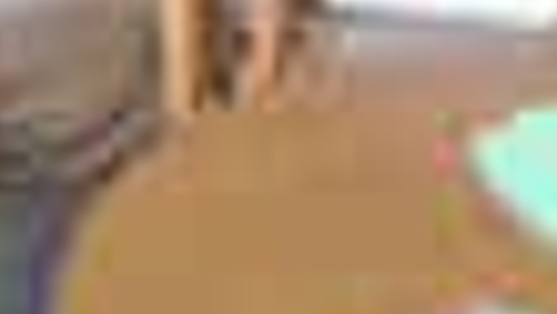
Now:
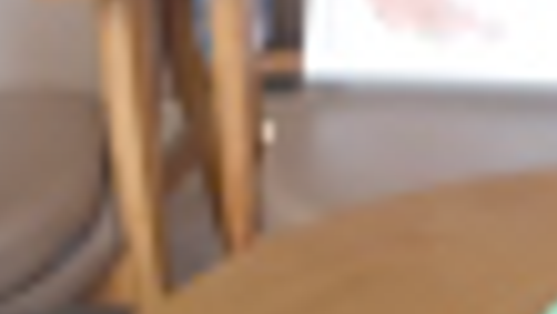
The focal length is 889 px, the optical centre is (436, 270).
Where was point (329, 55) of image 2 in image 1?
out of view
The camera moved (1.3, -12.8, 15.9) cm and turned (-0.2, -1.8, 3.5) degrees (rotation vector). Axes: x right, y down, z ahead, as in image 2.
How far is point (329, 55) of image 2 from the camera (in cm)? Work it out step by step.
In image 1: out of view, so can't triangulate
Depth by eye ≈ 91.3 cm
